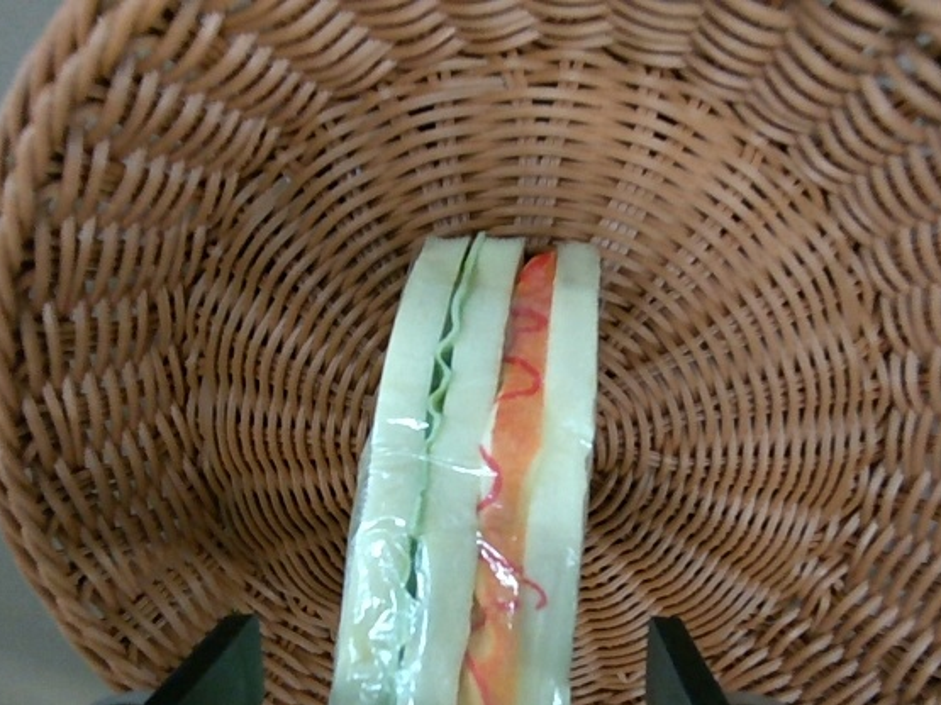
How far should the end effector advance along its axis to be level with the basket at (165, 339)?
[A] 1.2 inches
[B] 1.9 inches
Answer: [B] 1.9 inches
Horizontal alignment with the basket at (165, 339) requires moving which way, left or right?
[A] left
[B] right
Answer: [A] left
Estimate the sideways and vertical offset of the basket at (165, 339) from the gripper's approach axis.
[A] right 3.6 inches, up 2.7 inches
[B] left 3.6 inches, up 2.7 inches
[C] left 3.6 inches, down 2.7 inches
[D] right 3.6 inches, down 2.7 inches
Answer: [B] left 3.6 inches, up 2.7 inches
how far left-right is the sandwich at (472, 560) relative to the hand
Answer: Right 0.2 inches
